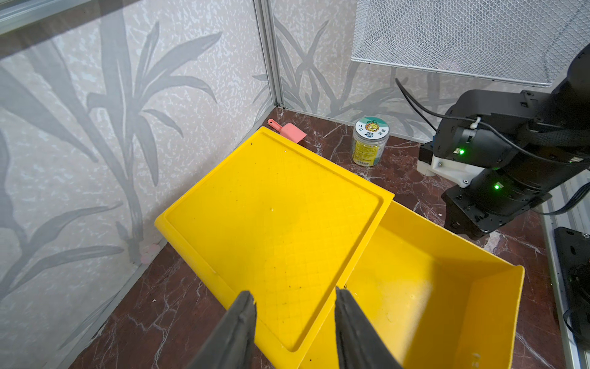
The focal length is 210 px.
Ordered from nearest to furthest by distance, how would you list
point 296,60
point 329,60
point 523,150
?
point 523,150
point 329,60
point 296,60

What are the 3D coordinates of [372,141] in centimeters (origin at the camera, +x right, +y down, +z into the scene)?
(18.0, -8.9, 47.4)

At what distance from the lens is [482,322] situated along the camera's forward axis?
0.19 meters

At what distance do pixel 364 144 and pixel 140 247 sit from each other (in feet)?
1.80

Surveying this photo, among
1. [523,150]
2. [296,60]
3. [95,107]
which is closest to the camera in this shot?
[523,150]

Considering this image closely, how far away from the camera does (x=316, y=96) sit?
701mm

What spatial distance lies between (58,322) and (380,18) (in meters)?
0.84

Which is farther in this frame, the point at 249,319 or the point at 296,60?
the point at 296,60

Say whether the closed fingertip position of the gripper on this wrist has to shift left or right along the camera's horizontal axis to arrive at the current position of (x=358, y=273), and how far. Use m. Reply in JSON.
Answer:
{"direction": "right", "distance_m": 0.078}

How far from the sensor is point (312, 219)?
0.22 meters

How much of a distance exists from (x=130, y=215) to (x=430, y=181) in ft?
2.19

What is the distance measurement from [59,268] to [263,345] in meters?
0.40

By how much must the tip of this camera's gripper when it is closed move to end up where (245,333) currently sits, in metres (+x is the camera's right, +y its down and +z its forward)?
(-0.019, 0.004, -0.016)

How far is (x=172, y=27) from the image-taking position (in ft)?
1.29

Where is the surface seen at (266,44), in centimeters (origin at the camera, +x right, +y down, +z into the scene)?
(-8.2, -39.2, 62.2)

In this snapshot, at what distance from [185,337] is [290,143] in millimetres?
364

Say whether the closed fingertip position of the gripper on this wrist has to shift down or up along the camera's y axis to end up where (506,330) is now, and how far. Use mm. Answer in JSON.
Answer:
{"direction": "down", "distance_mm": 59}

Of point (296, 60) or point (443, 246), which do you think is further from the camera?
point (296, 60)

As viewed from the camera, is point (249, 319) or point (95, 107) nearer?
point (249, 319)

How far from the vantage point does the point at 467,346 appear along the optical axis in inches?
7.78

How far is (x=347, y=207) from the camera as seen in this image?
227 millimetres

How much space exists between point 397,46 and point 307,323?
55.6cm

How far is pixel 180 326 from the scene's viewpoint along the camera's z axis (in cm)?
37.2

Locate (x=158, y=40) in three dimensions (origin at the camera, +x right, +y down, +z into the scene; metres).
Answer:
(-0.247, -0.244, 0.376)

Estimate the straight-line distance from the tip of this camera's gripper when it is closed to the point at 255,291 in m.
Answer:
0.11

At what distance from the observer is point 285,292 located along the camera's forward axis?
185 millimetres

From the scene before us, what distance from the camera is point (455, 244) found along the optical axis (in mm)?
220
